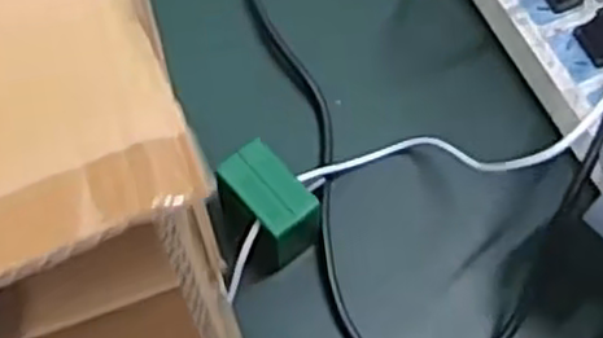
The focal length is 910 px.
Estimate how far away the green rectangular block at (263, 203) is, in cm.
49.3
